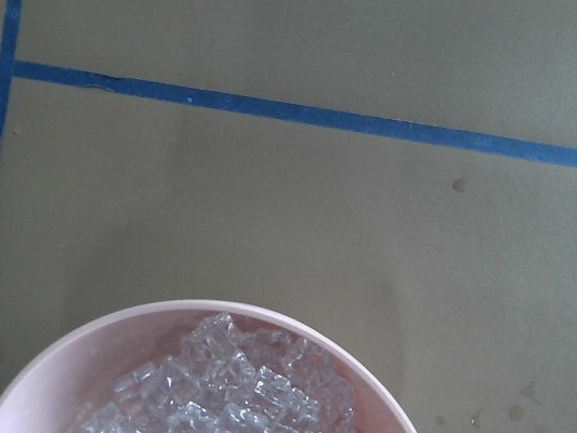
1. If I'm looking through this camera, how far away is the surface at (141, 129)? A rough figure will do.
30 centimetres
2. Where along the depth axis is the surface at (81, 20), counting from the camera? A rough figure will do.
29 centimetres
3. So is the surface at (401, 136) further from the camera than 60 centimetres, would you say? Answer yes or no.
no
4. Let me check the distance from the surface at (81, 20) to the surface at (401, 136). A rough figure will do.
20 centimetres
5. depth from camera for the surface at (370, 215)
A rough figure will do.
29 centimetres
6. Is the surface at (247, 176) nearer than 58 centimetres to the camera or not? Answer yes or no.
yes
